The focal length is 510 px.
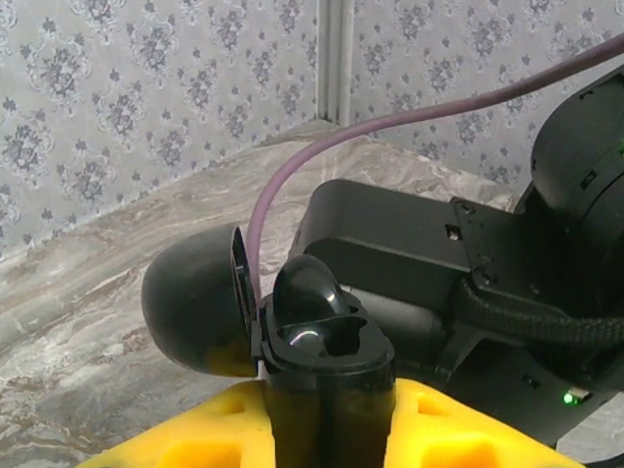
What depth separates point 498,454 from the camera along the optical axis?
6.8 centimetres

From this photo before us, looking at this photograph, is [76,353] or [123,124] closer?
[76,353]

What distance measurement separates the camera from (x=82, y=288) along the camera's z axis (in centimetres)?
49.6

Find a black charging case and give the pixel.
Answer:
(321,348)

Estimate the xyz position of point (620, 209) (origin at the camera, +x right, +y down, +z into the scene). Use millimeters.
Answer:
(78, -6, 127)

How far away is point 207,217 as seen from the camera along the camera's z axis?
0.601 meters

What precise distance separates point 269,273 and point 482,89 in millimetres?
423

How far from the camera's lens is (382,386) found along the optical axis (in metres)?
0.076

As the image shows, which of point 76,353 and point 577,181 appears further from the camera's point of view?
point 76,353

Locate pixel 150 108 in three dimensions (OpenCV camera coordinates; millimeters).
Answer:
(-199, -154, 625)

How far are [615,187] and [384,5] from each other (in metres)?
0.712

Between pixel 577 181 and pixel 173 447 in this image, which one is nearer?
pixel 173 447

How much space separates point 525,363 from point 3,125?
0.528 meters

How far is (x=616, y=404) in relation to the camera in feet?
1.310

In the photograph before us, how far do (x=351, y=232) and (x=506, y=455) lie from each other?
8.6 cm

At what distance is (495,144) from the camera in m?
0.741

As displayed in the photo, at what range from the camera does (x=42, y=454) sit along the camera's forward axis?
0.357 meters

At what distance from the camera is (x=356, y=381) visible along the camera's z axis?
0.074 metres
